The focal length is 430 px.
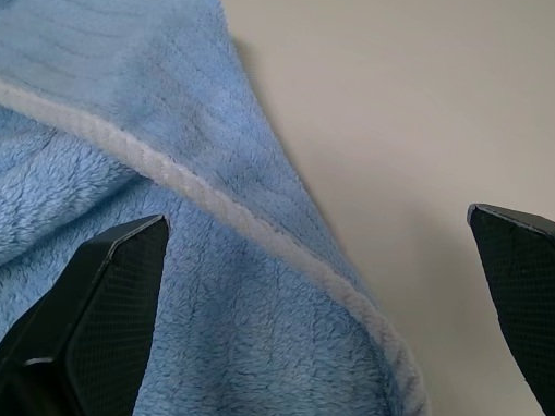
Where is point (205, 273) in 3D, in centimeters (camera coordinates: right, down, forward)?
(-2.0, 1.8, 11.8)

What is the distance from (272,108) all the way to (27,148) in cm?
8.9

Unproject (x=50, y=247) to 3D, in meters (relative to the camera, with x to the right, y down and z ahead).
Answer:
(-0.065, 0.011, 0.123)

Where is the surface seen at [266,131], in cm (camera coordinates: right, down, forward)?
(-0.4, -2.8, 15.4)

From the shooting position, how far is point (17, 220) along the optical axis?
114mm

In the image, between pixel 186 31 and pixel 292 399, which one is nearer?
pixel 292 399

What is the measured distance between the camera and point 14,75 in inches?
5.34

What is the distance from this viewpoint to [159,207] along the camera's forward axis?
4.93 inches

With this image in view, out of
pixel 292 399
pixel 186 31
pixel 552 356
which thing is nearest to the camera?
pixel 552 356

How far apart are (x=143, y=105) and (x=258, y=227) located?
0.187ft

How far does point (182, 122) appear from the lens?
0.130 m

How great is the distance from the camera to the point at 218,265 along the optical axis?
0.120m

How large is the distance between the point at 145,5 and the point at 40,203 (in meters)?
0.093

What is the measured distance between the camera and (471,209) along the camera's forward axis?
103mm

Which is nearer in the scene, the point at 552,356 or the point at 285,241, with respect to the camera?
the point at 552,356

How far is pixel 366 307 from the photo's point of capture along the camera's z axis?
110 mm

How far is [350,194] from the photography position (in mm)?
151

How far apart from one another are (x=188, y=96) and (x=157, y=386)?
0.092 metres

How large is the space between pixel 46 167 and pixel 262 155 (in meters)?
0.062

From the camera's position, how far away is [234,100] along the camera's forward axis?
0.156 m

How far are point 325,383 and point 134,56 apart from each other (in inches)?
4.73

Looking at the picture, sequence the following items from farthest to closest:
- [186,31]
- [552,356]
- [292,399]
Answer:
[186,31]
[292,399]
[552,356]
